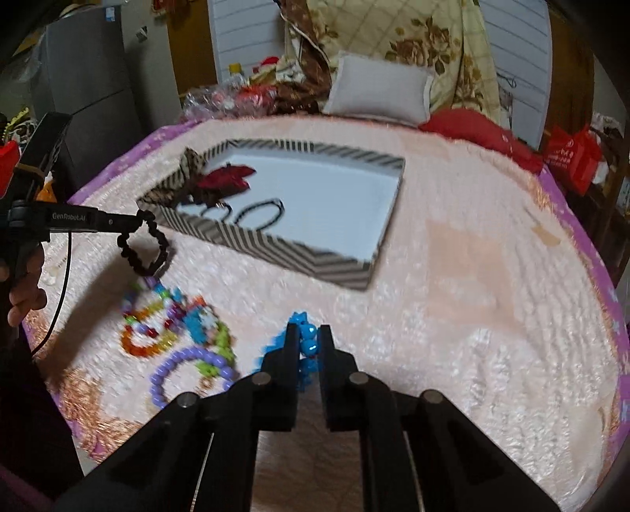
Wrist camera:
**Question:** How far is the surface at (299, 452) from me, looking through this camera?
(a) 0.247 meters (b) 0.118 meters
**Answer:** b

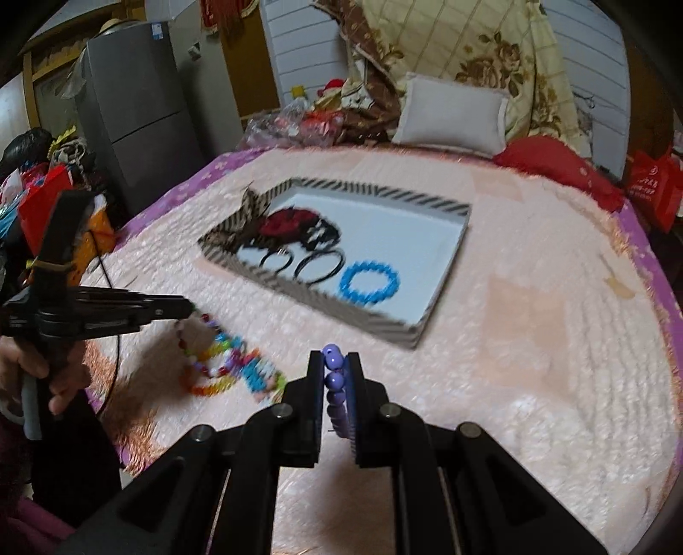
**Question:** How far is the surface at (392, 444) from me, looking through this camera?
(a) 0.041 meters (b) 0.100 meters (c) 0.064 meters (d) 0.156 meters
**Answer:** c

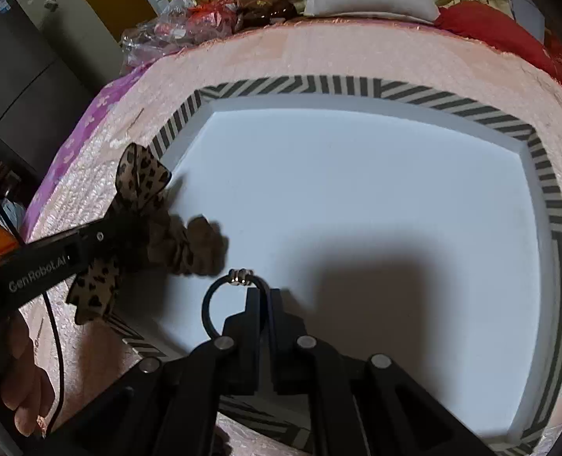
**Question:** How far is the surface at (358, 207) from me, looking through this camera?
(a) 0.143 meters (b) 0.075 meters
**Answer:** a

